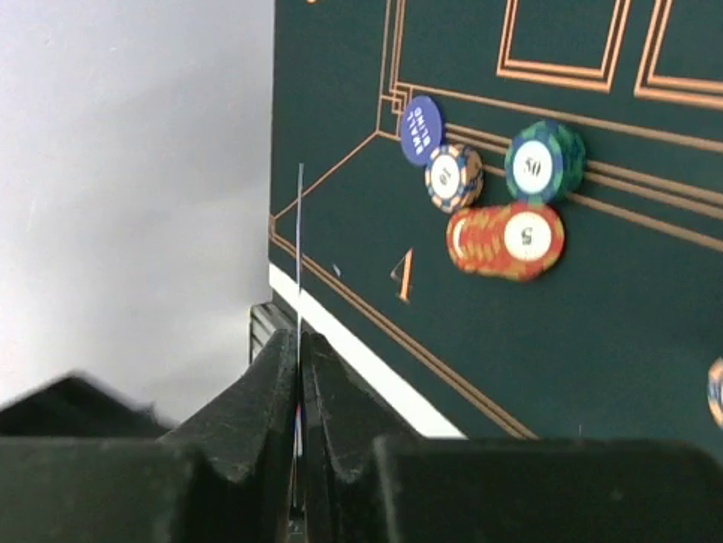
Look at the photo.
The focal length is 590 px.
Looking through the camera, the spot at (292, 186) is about 622 mm away.
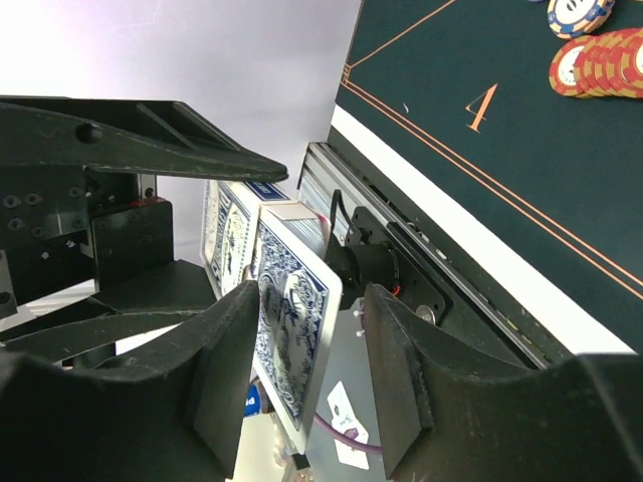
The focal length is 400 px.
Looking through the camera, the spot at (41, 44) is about 452 mm away.
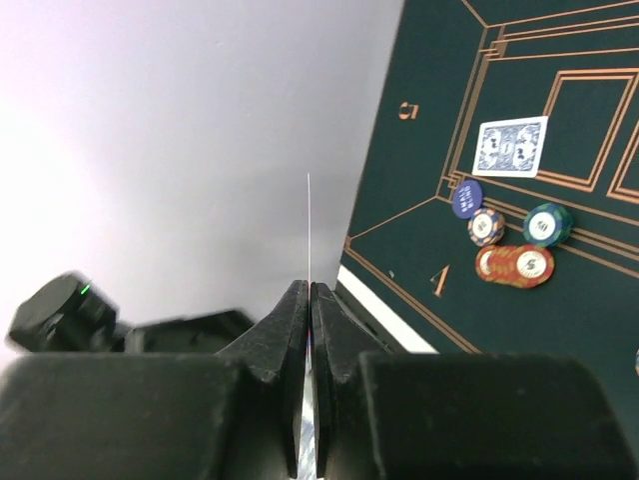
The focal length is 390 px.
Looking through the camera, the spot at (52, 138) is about 563 mm away.
